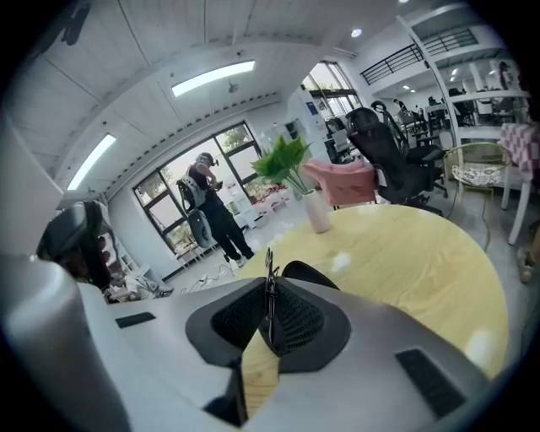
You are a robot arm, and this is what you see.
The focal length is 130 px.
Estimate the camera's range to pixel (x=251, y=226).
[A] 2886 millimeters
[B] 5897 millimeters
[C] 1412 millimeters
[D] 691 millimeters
A
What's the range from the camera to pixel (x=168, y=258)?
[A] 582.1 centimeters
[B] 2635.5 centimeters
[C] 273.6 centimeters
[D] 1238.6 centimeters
C
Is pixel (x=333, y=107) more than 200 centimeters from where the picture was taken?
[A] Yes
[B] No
A
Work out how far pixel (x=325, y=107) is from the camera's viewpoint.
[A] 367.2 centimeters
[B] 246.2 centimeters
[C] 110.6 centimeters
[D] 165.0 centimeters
A
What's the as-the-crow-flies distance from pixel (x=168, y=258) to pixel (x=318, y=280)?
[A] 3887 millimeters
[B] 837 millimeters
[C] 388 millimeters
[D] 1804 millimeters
A
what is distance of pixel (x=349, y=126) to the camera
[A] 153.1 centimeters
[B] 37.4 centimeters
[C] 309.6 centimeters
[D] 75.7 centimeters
D
